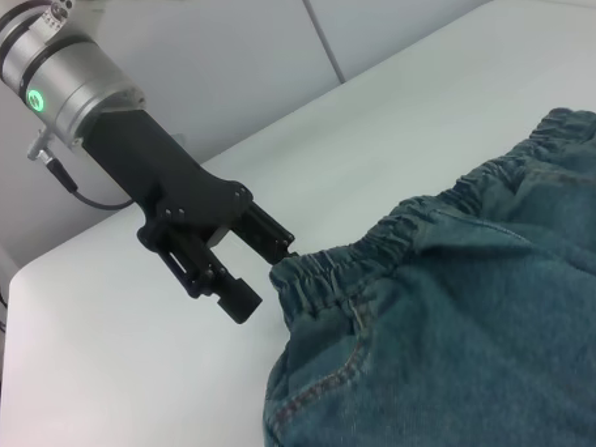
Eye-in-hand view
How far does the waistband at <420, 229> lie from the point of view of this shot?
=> Roughly 18.4 inches.
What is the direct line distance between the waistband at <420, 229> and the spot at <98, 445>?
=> Roughly 9.1 inches.
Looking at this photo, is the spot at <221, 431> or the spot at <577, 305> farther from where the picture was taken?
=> The spot at <221, 431>.
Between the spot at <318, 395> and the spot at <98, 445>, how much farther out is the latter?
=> Roughly 3.4 inches.
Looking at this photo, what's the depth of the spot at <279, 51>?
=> Roughly 31.3 inches.
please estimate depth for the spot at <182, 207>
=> Roughly 17.1 inches.
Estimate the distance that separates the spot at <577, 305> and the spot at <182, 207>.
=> Roughly 8.3 inches.
